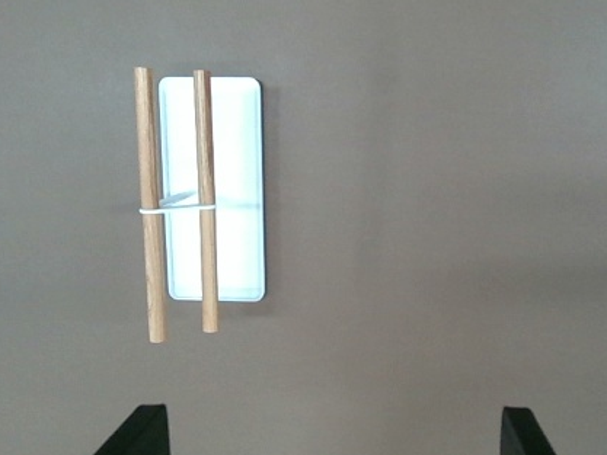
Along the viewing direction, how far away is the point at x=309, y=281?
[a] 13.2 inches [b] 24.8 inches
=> b
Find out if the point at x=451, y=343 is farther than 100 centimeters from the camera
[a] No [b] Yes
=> a
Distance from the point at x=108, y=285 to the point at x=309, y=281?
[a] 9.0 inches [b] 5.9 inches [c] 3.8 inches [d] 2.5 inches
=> a
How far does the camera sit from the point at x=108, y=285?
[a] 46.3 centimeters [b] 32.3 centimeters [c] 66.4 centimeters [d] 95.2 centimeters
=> c
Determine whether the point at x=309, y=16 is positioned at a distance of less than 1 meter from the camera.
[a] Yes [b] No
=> a
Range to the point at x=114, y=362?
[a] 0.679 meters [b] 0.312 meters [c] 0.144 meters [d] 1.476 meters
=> a
